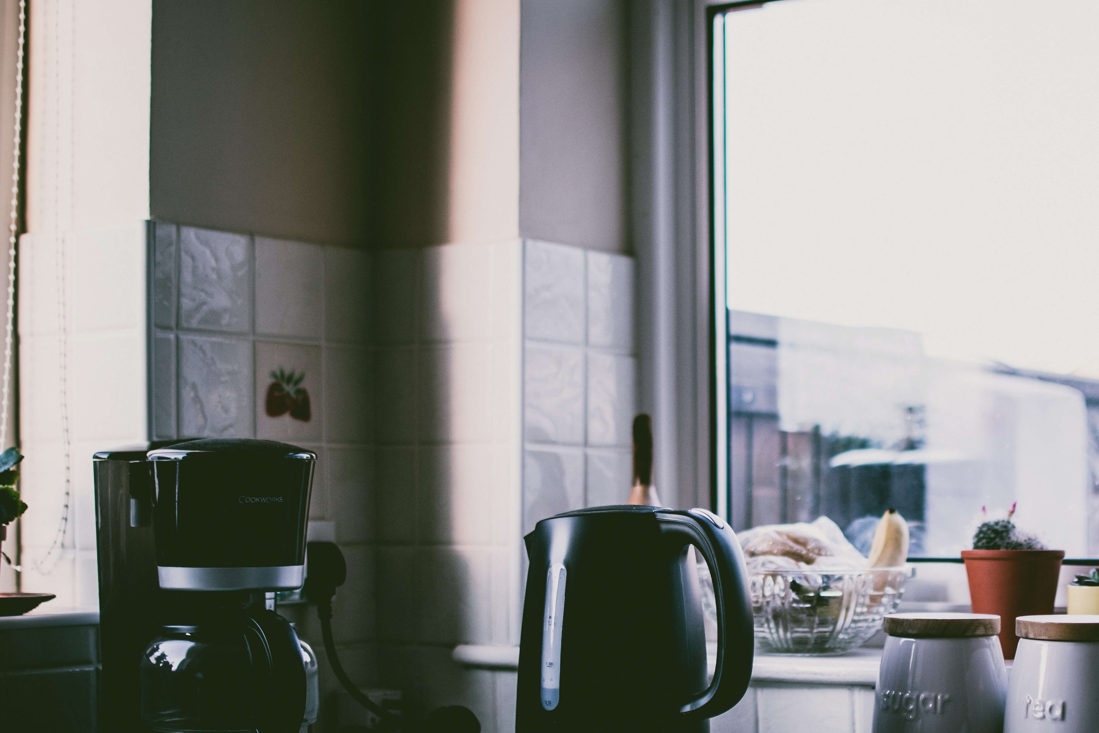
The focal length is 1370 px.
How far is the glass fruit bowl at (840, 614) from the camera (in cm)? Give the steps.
Endpoints: (749, 577), (911, 572)
Physical span ≈ 18.0 cm
Apparent span = √((911 - 749)² + (577 - 572)²) = 162 px
Distance = focal length · physical span / apparent span = 1370 · 18.0 / 162 = 152.2 cm
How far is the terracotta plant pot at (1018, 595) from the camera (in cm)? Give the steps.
Endpoints: (1012, 549), (1012, 658)
Physical span ≈ 11.4 cm
Apparent span = 658 - 549 = 109 px
Distance = focal length · physical span / apparent span = 1370 · 11.4 / 109 = 143.3 cm
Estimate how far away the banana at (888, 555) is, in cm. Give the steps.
Endpoints: (898, 512), (877, 592)
Physical span ≈ 9.4 cm
Apparent span = √((898 - 877)² + (592 - 512)²) = 83 px
Distance = focal length · physical span / apparent span = 1370 · 9.4 / 83 = 155.2 cm
